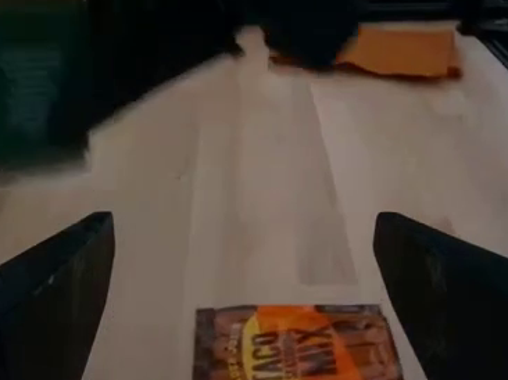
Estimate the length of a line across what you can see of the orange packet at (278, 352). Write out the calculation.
Real span: about 12.4 cm
Edges: (195, 352), (396, 352)
Apparent span = 396 - 195 = 201 px
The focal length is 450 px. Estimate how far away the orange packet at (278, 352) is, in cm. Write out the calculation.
Distance from the camera = focal length * real span / apparent span = 450 * 12.4 / 201 = 27.8 cm
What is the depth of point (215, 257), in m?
0.35
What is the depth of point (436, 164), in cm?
42.6
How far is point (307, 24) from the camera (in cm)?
12.2
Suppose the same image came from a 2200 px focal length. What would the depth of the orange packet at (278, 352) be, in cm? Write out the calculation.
Distance from the camera = focal length * real span / apparent span = 2200 * 12.4 / 201 = 135.7 cm
